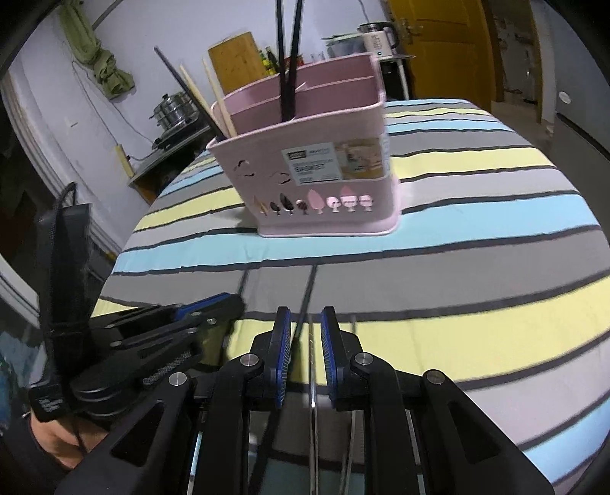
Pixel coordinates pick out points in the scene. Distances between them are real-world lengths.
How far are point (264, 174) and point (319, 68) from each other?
0.394 ft

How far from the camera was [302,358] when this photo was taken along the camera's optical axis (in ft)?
0.49

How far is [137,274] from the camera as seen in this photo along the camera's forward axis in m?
0.29

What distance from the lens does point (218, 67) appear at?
1088 mm

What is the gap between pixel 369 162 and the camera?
147 millimetres

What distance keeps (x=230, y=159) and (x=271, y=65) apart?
1.50 meters

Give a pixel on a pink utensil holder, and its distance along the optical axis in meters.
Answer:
[312,183], 0.176 meters

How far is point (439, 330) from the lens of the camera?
0.13 meters

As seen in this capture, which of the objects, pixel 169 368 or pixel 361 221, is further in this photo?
pixel 361 221

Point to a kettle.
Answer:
(377, 38)

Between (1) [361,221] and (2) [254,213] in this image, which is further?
(2) [254,213]

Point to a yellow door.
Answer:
(438, 46)

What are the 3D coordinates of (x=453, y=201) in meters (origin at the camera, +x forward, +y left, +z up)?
(0.182, -0.140, 0.050)

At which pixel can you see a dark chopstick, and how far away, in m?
[306, 293], 0.182 m

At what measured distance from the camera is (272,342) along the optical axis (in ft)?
0.30

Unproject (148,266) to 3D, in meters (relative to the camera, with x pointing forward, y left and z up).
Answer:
(0.294, 0.231, -0.016)

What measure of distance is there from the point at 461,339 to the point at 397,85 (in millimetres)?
1600

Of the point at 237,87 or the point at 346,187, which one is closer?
the point at 346,187

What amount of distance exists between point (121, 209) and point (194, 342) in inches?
54.34

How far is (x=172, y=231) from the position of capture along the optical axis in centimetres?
32.6

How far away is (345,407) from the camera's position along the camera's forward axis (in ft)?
0.22
